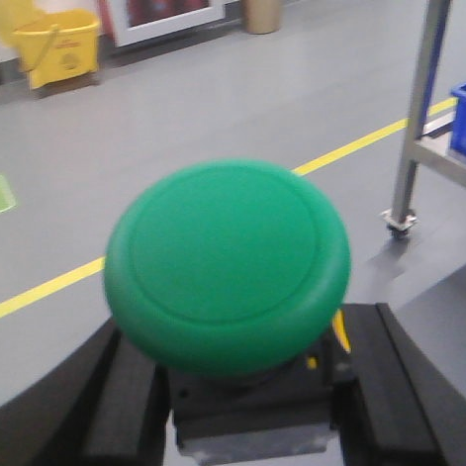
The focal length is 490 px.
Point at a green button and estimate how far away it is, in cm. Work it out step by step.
Location: (227, 264)
Edges: (105, 268), (348, 268)
Size in the image = 348 - 105 = 243 px
True size ≈ 4.1 cm
Distance = focal length × true size / size in the image = 490 × 4.1 / 243 = 8.3 cm
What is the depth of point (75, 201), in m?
1.90
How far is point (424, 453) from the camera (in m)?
0.08
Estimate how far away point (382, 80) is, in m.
2.53
